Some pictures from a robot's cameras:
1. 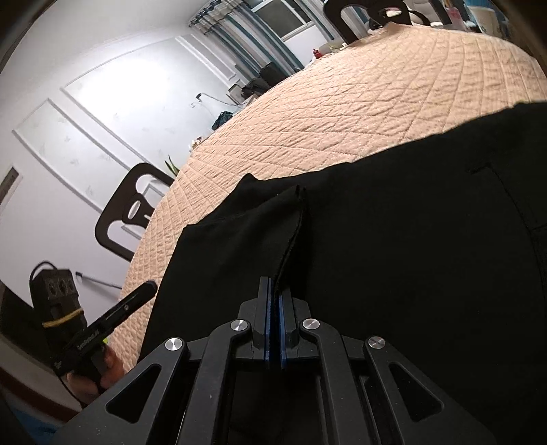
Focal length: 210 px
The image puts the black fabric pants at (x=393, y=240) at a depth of 4 inches.
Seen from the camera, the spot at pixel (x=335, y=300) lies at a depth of 4 inches.
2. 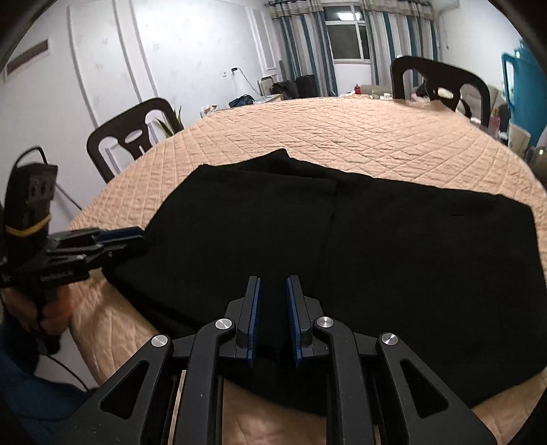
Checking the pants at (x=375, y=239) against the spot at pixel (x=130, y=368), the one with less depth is the spot at pixel (x=130, y=368).
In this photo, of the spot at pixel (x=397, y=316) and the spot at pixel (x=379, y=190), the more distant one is the spot at pixel (x=379, y=190).
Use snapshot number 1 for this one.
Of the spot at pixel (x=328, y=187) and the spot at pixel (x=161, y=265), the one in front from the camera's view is the spot at pixel (x=328, y=187).
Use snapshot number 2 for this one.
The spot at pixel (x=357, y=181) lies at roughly 7 inches from the camera.
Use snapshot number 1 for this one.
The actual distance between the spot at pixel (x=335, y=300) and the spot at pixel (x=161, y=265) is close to 12 inches.
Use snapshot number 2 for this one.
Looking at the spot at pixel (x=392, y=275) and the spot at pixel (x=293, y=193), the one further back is the spot at pixel (x=293, y=193).
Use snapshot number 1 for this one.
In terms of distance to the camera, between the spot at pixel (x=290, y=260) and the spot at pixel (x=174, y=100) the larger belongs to the spot at pixel (x=174, y=100).
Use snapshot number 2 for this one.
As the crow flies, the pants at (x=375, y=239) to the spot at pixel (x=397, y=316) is 2 inches.
